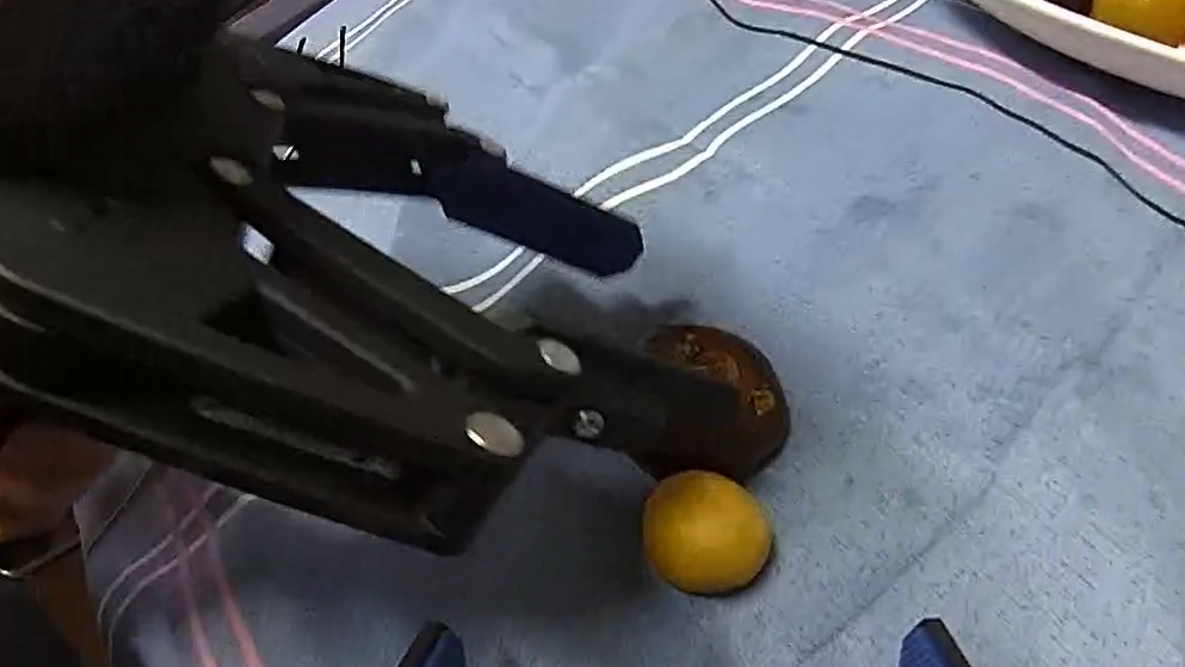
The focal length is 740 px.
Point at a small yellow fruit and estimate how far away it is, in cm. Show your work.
Location: (707, 532)
Opposite edges: (643, 533), (771, 533)
Apparent span = 771 - 643 = 128 px
Real span ≈ 2.7 cm
Depth = focal length * real span / apparent span = 740 * 2.7 / 128 = 15.6 cm
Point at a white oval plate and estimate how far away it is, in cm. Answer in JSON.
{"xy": [1171, 69], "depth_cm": 19.2}
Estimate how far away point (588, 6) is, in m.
0.327
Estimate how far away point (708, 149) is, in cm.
25.2
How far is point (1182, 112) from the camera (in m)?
0.216
